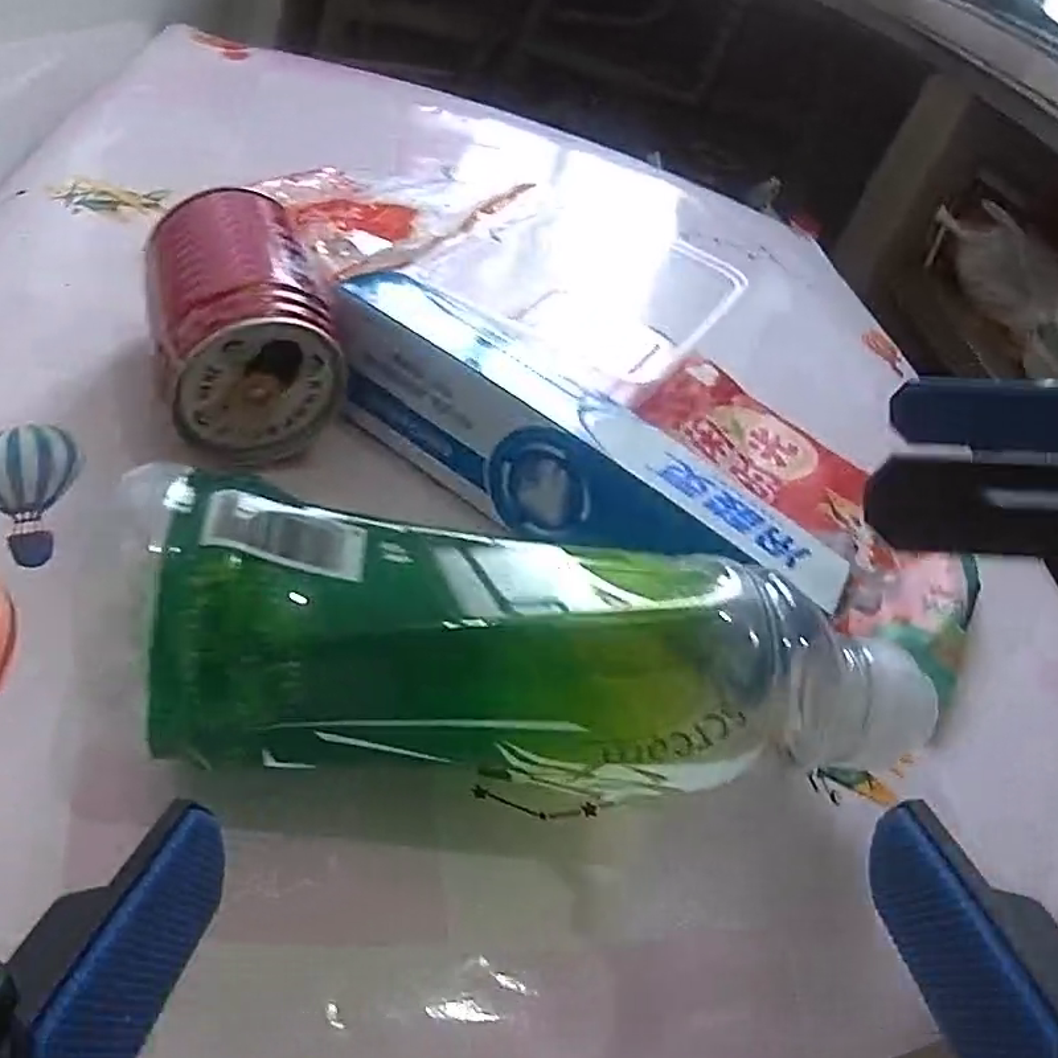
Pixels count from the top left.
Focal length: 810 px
Am I right that the green plastic bottle is wider than 35 millimetres? Reply YES or NO. Answer: YES
Find the depth of the blue toothpaste box. [millimetres] Roughly is fine. Leave out the unit. Answer: 265
Distance from the blue toothpaste box at pixel <474, 402> to the red can at pixel <240, 312>? [millimetres] Roughly is fine. Leave out the unit. Answer: 83
